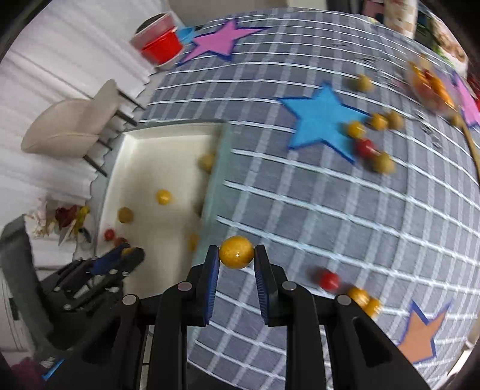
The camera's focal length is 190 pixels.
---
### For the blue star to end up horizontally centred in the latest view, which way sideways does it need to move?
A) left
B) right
A

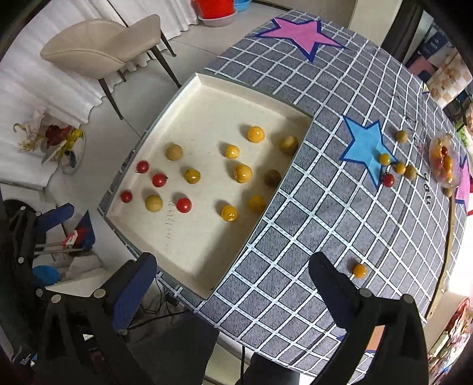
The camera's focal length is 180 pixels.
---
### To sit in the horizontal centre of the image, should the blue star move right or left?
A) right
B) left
B

